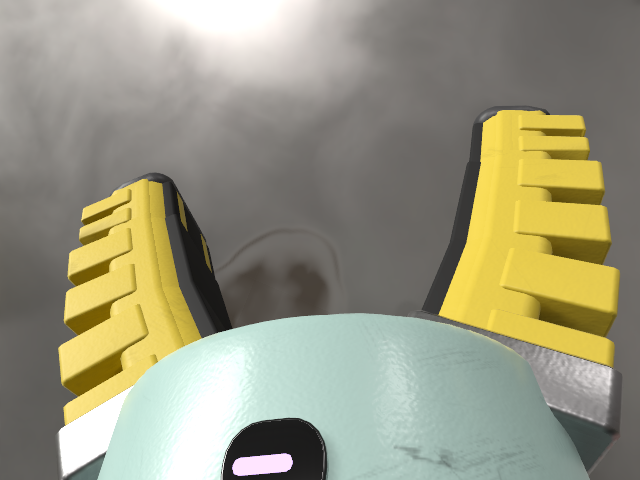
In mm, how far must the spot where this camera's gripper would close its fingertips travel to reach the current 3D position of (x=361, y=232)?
67

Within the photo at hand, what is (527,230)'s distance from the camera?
7.2cm

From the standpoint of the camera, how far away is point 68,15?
20.0 cm

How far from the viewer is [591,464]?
0.053 m

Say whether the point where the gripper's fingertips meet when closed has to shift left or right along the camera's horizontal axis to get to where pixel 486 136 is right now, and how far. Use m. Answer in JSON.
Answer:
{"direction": "right", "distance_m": 0.038}

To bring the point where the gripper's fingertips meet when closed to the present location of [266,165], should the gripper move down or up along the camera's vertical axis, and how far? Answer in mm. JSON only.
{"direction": "up", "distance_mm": 23}

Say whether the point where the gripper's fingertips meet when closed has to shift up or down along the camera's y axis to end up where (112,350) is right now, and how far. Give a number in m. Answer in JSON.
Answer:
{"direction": "down", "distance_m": 0.031}

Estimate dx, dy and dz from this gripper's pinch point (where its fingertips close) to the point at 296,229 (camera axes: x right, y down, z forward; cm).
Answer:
(-1.2, 0.7, 6.8)

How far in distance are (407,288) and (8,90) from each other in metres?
0.218

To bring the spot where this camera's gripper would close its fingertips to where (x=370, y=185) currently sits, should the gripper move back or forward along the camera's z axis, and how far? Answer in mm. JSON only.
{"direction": "forward", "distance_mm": 63}

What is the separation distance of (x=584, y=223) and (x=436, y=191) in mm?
109

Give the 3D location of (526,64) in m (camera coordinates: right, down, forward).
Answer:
(0.087, -0.074, 0.173)

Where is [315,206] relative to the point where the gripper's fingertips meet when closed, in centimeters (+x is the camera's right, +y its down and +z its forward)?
(-0.4, -0.4, 6.7)

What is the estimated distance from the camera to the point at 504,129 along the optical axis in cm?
9.5

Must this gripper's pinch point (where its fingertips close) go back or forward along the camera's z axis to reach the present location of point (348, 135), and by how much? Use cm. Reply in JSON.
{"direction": "forward", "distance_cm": 6.5}

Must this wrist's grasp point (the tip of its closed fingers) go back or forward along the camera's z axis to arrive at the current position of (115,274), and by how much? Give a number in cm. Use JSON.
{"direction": "back", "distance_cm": 3.2}

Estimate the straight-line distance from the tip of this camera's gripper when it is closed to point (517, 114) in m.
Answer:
0.054

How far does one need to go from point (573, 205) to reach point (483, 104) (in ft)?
0.382

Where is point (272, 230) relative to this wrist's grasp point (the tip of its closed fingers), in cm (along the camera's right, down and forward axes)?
(-2.3, 0.7, 6.9)

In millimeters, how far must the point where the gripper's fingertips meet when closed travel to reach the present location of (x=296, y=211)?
69
